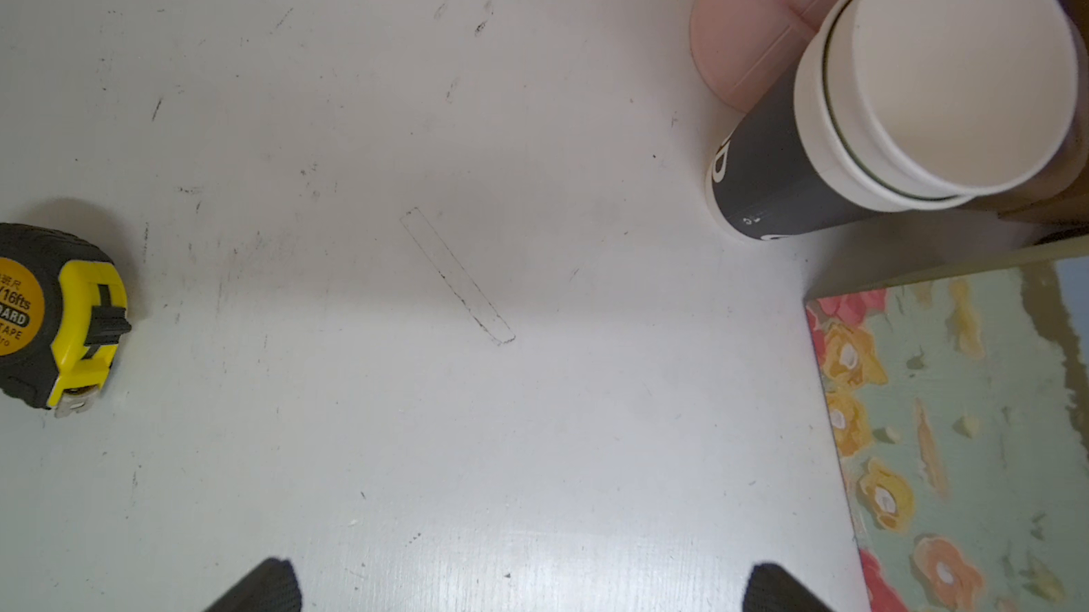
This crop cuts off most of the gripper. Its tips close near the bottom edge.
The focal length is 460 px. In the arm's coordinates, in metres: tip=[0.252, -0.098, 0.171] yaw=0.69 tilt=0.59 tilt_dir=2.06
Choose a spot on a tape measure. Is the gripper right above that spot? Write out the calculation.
Tape measure: pixel (22, 296)
Going straight down, the gripper lands at: (478, 461)
Error right in the image ≈ -0.205 m
Error up in the image ≈ 0.076 m
Image right, in the arm's axes = (cos(yaw), sin(yaw)) = (cos(0.69), sin(0.69)) = (0.771, 0.637)
Image up, in the arm's axes = (-sin(yaw), cos(yaw)) = (-0.637, 0.771)
Move = error right * image right + error up * image up = -0.205 * (0.771, 0.637) + 0.076 * (-0.637, 0.771) = (-0.206, -0.072) m
New position = tip + move = (0.252, -0.098) + (-0.206, -0.072) = (0.046, -0.170) m
Distance to move = sqrt((-0.206)^2 + (-0.072)^2) = 0.218 m
Lined up (within 0.02 m)? 0.218 >= 0.02, so no
